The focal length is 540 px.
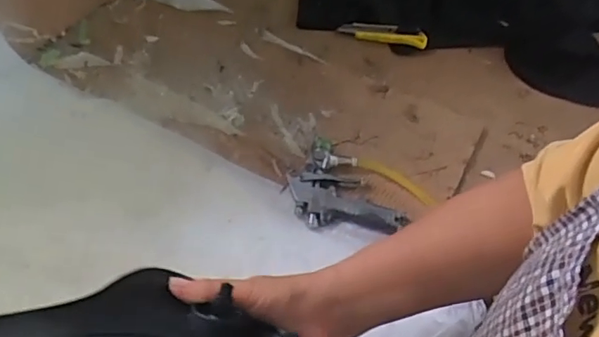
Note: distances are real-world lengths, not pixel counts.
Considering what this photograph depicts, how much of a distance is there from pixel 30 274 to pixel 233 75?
0.411 meters

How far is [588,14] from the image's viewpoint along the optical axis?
0.953 metres

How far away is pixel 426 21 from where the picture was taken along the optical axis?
933 millimetres

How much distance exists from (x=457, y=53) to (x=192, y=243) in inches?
21.40

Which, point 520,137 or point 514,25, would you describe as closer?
point 520,137

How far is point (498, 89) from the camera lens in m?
0.852

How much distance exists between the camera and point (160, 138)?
2.657 ft

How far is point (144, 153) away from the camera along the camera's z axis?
0.784 metres

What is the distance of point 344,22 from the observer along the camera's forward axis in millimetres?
943

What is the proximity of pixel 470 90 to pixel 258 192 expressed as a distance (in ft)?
1.235

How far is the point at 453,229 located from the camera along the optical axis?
17.11 inches

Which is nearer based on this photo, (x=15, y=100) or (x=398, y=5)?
(x=15, y=100)

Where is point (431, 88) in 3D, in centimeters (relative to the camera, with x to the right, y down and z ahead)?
(20.7, -12.6, 85.2)

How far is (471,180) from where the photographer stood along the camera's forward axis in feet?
2.455

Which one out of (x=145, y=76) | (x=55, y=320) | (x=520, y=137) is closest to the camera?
(x=55, y=320)

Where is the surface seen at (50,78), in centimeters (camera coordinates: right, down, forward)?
(-40.7, -14.8, 88.5)

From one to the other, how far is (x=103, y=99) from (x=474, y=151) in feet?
1.880

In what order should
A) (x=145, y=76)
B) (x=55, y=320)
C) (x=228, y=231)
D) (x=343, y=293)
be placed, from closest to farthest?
1. (x=55, y=320)
2. (x=343, y=293)
3. (x=228, y=231)
4. (x=145, y=76)

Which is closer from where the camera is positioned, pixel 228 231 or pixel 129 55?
pixel 228 231

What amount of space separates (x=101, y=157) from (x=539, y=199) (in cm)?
59.2

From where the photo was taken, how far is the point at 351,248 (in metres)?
0.706

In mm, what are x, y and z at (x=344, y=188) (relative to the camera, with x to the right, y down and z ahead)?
(60, 27, 731)

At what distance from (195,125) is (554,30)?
0.629 meters
